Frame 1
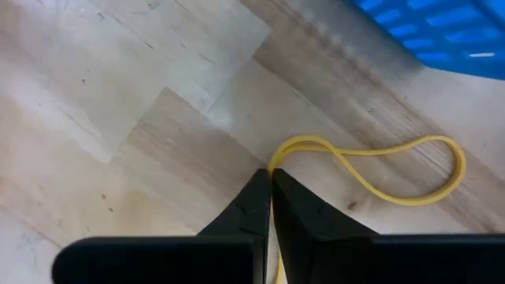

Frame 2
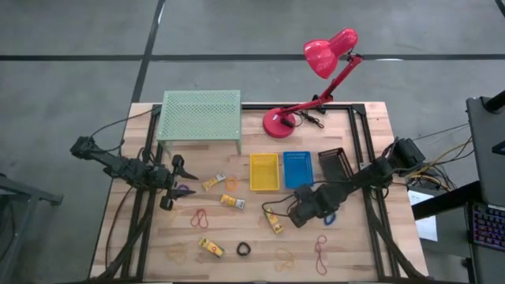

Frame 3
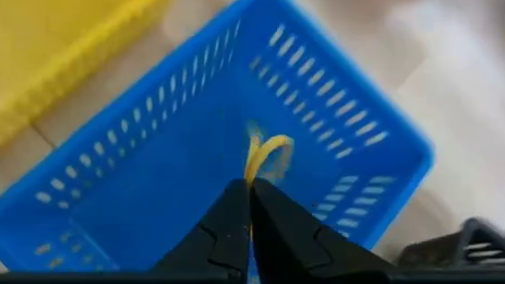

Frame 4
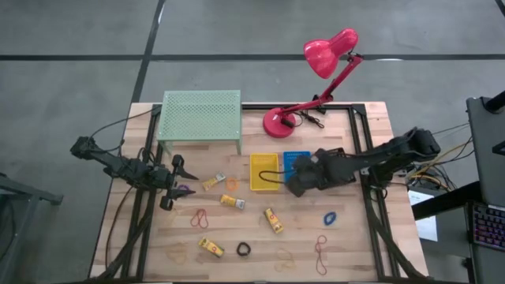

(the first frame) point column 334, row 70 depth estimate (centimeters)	10.1
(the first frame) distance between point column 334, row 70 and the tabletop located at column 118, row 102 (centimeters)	8.7
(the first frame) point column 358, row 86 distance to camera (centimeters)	10.2
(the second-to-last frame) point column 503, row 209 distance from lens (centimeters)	24.8
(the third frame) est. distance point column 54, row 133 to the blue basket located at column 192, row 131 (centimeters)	7.2
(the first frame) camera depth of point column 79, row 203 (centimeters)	10.9
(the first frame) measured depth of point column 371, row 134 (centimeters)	10.6
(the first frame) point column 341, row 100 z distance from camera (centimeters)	10.3
